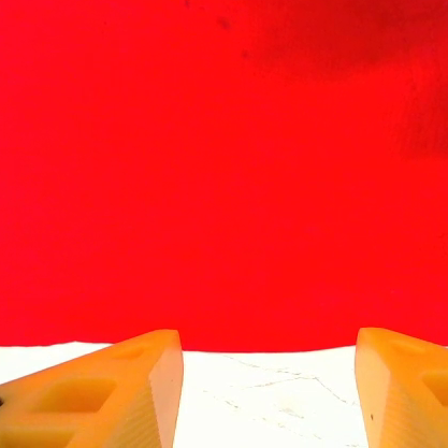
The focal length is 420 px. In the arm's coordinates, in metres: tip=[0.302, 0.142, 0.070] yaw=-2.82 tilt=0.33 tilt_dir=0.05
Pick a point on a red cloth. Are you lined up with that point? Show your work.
Red cloth: pixel (228, 139)
Spot straight below the gripper: (319, 234)
Error right in the picture ~ -0.032 m
Error up in the picture ~ 0.031 m
Picture right, in the arm's axes = (cos(yaw), sin(yaw)) = (cos(-2.82), sin(-2.82)) = (-0.949, -0.316)
Picture up, in the arm's axes = (-sin(yaw), cos(yaw)) = (0.316, -0.949)
Move = error right * picture right + error up * picture up = -0.032 * (-0.949, -0.316) + 0.031 * (0.316, -0.949) = (0.040, -0.019) m
Target = tip + move = (0.302, 0.142) + (0.040, -0.019) = (0.342, 0.123) m
Length of the move = sqrt(0.040**2 + (-0.019)**2) = 0.044 m
Lined up (within 0.02 m)? 0.044 >= 0.02, so no
